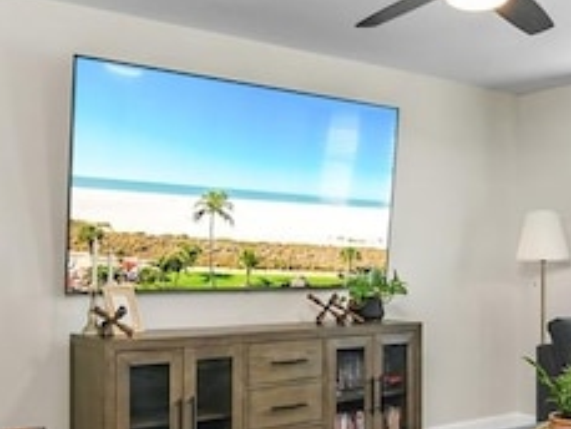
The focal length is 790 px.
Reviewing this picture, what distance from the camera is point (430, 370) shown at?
17.4 feet

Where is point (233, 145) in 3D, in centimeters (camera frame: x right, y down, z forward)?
(-26, -36, 435)

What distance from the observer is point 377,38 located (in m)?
4.49

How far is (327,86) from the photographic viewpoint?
4.94 m

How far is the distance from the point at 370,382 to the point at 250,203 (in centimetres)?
122

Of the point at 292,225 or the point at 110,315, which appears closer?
the point at 110,315

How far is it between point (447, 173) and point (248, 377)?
227 centimetres

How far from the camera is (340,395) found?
171 inches

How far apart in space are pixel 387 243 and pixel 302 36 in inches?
54.5

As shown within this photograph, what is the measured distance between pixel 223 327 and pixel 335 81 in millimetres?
1706

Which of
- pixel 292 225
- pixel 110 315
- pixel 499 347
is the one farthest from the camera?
pixel 499 347

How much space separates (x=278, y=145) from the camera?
177 inches

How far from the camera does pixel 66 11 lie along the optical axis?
4.15 meters

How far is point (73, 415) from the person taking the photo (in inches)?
157

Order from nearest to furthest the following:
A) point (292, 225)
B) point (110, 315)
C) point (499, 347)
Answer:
point (110, 315) < point (292, 225) < point (499, 347)

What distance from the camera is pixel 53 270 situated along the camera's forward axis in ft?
13.3

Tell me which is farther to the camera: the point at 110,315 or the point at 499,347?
the point at 499,347

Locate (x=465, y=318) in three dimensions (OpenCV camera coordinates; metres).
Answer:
(1.29, 0.74, 5.50)

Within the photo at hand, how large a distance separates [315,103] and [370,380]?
1.61 metres

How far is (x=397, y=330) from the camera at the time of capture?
456 centimetres

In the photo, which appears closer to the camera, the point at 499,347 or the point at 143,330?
the point at 143,330

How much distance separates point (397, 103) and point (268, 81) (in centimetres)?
98

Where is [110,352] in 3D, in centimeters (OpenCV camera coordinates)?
(-75, 62, 363)
